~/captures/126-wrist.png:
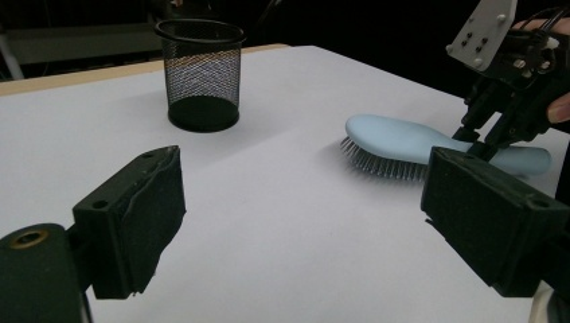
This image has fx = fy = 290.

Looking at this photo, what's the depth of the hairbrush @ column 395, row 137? 29.4cm
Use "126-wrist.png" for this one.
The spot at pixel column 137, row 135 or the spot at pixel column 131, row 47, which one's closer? the spot at pixel column 137, row 135
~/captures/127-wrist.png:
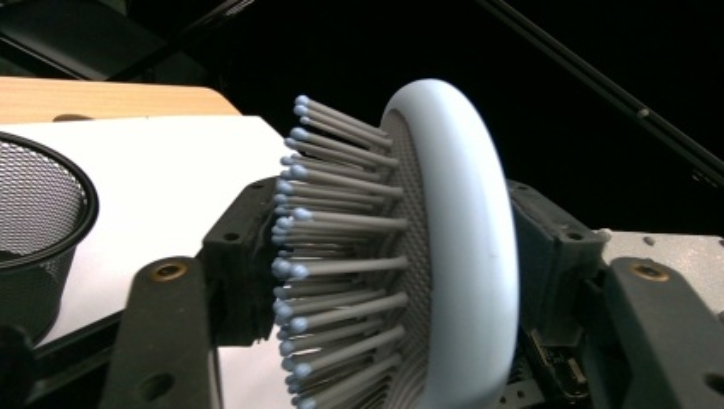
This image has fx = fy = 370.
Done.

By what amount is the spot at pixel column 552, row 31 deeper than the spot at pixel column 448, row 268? 86.9cm
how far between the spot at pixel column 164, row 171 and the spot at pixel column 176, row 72 63.9cm
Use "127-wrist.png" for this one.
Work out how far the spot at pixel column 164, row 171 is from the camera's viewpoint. 38.1cm
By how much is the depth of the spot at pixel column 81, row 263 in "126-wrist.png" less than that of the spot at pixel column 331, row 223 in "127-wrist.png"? 2.2cm
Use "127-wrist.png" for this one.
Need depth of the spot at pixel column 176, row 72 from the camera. 89.6cm
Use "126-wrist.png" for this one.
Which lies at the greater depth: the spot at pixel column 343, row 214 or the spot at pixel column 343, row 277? the spot at pixel column 343, row 214
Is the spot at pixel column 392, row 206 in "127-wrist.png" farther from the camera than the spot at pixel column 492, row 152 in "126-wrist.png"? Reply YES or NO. NO
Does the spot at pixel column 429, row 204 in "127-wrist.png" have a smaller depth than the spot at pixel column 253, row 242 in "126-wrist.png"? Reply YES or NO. YES
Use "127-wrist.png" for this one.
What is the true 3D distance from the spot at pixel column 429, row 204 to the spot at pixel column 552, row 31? 108.0cm
